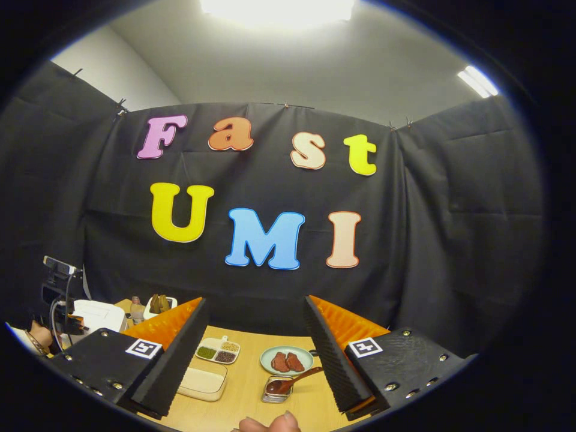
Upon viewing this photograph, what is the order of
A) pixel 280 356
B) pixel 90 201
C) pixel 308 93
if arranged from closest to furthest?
pixel 280 356 → pixel 90 201 → pixel 308 93

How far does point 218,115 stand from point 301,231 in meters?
0.796

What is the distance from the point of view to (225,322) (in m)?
0.762

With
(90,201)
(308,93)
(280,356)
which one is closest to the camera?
(280,356)

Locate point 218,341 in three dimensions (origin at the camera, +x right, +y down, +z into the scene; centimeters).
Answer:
(-24.4, 55.9, 56.3)

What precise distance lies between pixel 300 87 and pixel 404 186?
1.904 m

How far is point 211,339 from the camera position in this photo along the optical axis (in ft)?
1.853

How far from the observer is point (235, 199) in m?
0.825

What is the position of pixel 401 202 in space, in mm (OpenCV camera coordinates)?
(608, -82, 892)

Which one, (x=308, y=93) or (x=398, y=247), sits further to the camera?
(x=308, y=93)

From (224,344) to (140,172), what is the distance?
3.212ft

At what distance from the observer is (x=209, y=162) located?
2.665ft

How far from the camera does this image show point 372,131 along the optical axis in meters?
0.989

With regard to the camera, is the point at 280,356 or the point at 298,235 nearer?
the point at 280,356

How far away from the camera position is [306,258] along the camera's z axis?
84.7cm

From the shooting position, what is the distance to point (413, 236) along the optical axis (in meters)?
0.791

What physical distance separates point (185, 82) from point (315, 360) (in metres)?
3.085

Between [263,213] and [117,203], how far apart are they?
769 mm

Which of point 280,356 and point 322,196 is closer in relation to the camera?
point 280,356

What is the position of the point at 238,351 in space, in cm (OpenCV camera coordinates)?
(-15.4, 56.8, 52.7)

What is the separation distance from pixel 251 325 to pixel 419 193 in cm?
112.6

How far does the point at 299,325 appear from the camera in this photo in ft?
2.627

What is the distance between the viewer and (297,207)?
2.828 feet
